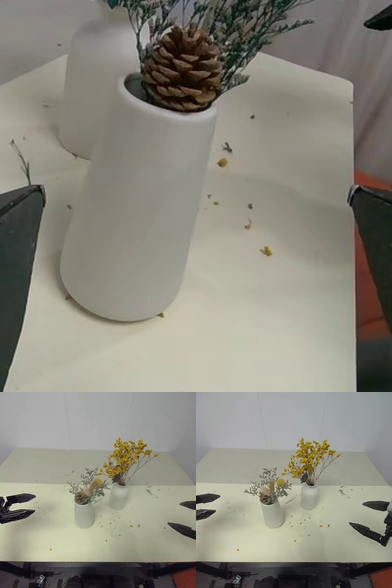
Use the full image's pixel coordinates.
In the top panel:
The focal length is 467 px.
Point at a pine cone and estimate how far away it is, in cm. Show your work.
Location: (183, 66)
Endpoints: (181, 27), (181, 112)
Size in pixels = 112 - 27 = 85 px
Real size ≈ 3.9 cm
Distance from the camera = focal length · real size / size in pixels = 467 · 3.9 / 85 = 21.4 cm
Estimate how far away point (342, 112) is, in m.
0.669
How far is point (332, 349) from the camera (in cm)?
30.0
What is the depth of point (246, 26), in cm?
23.9
